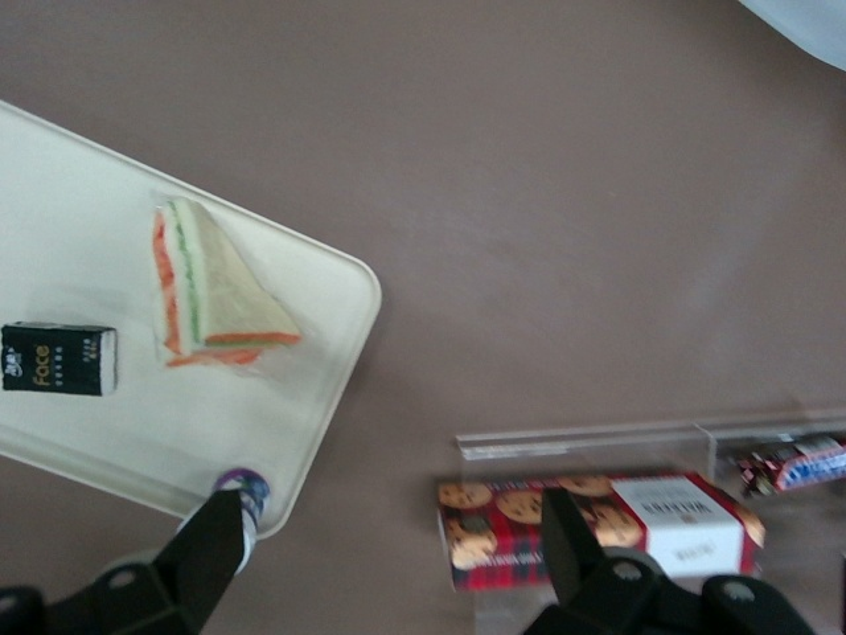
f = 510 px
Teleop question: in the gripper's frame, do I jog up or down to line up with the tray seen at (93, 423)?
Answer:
down
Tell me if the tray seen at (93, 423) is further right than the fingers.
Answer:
no
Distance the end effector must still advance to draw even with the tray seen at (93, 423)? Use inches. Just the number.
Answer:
10.6
